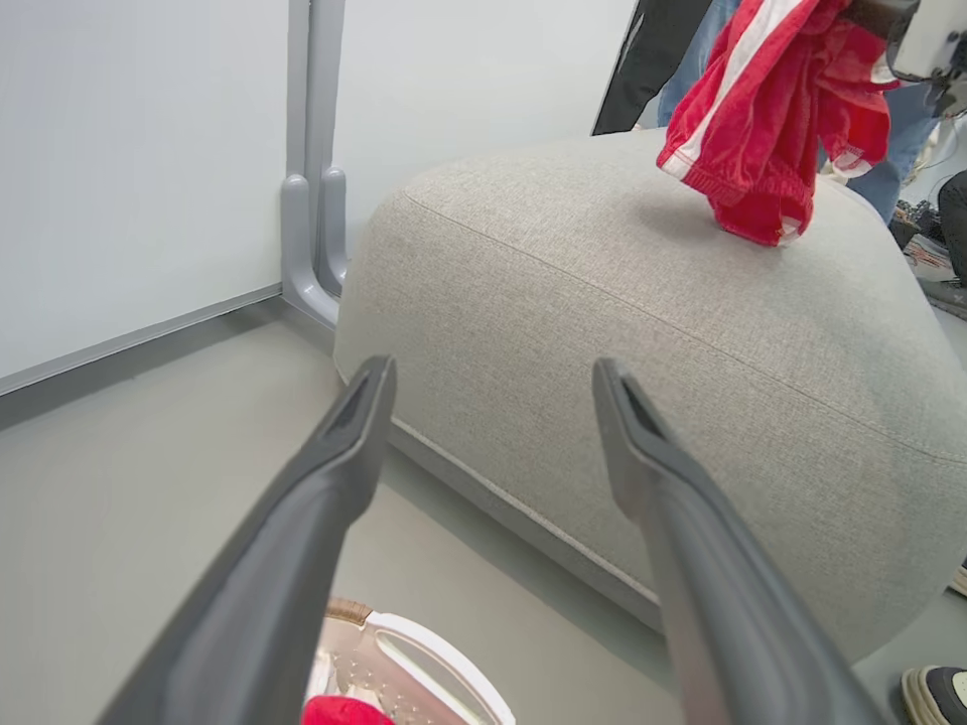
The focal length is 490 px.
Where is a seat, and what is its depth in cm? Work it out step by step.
Pixel: (641, 301)
Edges: (409, 182), (965, 552)
Span in pixels = sqrt((965 - 409)^2 + (552 - 182)^2) = 668 px
Real span: about 50.7 cm
Distance from the camera = focal length * real span / span in pixels = 490 * 50.7 / 668 = 37.2 cm
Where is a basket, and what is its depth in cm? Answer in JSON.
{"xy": [429, 665], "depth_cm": 29.7}
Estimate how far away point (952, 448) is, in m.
0.308
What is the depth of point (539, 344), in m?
0.381
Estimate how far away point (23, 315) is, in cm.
45.5
